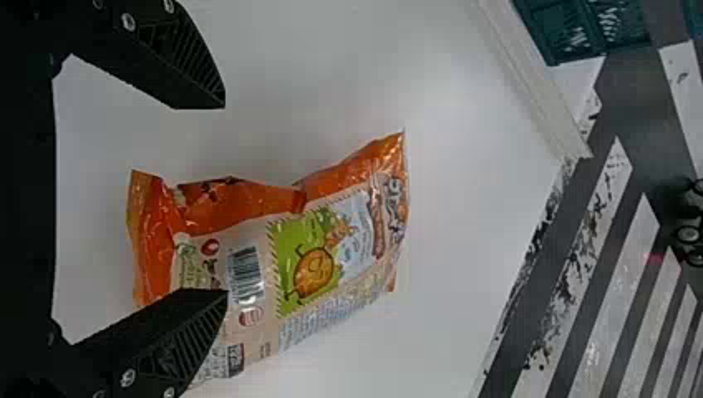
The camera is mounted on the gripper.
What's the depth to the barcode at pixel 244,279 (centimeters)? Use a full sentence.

In camera coordinates, the barcode at pixel 244,279 has a depth of 22.1 cm.

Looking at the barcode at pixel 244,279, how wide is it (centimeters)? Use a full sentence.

The breadth of the barcode at pixel 244,279 is about 2.0 cm.

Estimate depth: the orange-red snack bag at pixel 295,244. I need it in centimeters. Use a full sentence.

In this image, the depth of the orange-red snack bag at pixel 295,244 is roughly 23.5 cm.

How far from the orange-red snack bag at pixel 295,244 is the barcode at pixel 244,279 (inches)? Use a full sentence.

The direct distance between the barcode at pixel 244,279 and the orange-red snack bag at pixel 295,244 works out to 1.5 in.

